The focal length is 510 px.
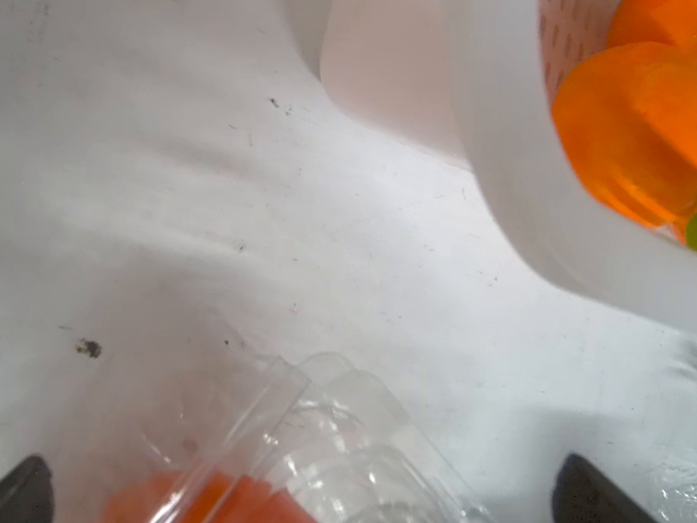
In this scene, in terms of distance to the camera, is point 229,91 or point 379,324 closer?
point 229,91

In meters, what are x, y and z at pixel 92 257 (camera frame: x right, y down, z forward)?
(-0.069, -0.001, 0.133)

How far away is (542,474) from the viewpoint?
0.881 ft

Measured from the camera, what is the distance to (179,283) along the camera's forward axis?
148mm

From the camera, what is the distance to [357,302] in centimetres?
18.7

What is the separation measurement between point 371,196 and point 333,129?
0.028 metres

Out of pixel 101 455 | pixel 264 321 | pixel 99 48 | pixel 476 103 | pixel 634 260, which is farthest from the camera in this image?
pixel 264 321

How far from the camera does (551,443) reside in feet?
0.884

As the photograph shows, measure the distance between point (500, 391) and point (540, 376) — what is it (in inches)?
1.08

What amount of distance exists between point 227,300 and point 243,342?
0.015 m

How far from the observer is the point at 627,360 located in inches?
11.82

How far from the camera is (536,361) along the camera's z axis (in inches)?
10.00

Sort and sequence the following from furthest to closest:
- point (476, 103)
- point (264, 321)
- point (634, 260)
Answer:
point (264, 321) > point (634, 260) > point (476, 103)

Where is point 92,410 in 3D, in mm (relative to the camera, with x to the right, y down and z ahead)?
(-71, 38, 141)

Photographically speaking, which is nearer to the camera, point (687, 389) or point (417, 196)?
point (417, 196)

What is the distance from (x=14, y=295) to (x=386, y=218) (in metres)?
0.119

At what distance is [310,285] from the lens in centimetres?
17.4

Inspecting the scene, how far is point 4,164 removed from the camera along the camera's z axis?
4.60 inches

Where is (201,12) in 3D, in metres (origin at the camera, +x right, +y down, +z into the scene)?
(-0.043, -0.067, 0.137)

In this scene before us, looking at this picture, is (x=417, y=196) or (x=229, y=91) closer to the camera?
(x=229, y=91)

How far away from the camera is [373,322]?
0.193 metres

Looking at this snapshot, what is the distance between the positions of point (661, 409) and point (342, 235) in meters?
0.252

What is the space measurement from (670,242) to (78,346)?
136 millimetres
